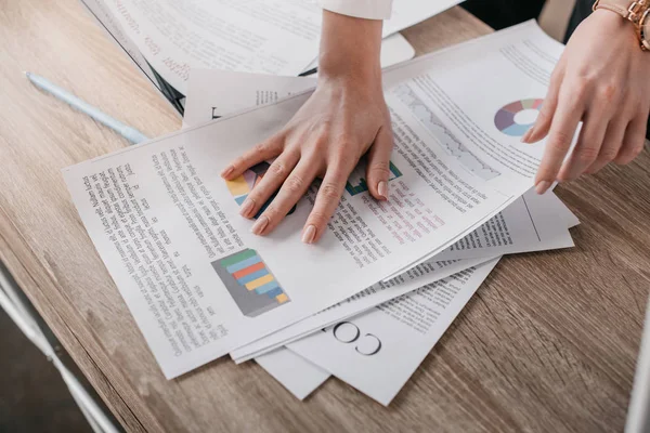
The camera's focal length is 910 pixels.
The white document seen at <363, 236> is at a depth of 52.7 centimeters.
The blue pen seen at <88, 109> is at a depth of 59.1 centimeters.
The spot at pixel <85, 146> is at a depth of 57.3 centimeters.
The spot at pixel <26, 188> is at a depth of 54.6 centimeters.
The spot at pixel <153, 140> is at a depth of 56.7 centimeters.
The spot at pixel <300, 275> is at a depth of 50.7 centimeters.
